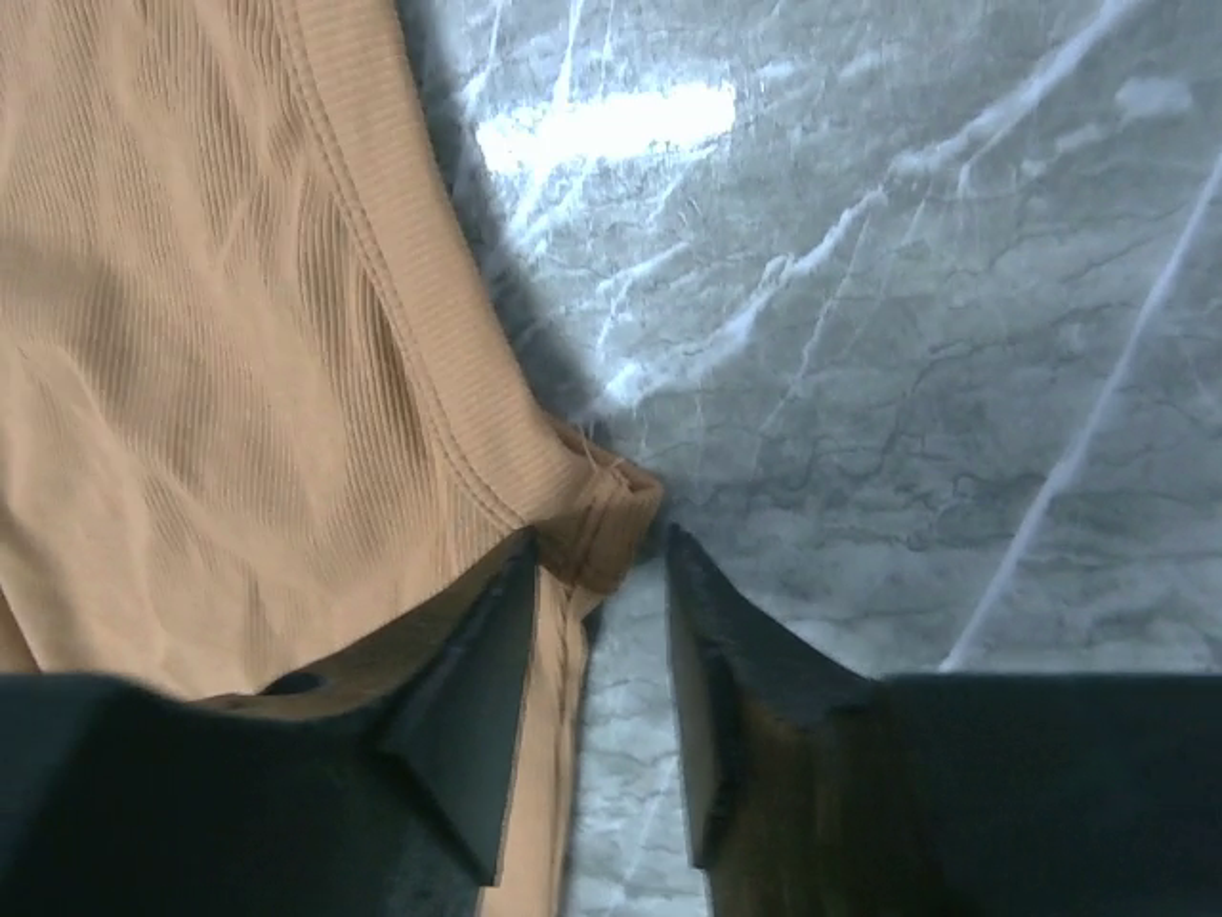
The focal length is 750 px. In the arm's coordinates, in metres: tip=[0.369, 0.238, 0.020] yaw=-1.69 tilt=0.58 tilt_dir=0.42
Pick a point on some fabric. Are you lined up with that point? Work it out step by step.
Fabric: at (273, 428)
Spot straight below the gripper: (603, 543)
Gap right in the image ≈ -0.079 m
Gap up in the image ≈ 0.016 m
Image right, in the arm's axes = (cos(yaw), sin(yaw)) = (cos(-1.69), sin(-1.69)) = (-0.119, -0.993)
Image up, in the arm's axes = (-sin(yaw), cos(yaw)) = (0.993, -0.119)
Move = gap right · image right + gap up · image up = -0.079 · (-0.119, -0.993) + 0.016 · (0.993, -0.119) = (0.025, 0.077) m
New position = tip + move = (0.369, 0.238) + (0.025, 0.077) = (0.394, 0.315) m
Length of the move = √(0.025² + 0.077²) = 0.081 m
Lined up (within 0.02 m)? 0.081 ≥ 0.02, so no
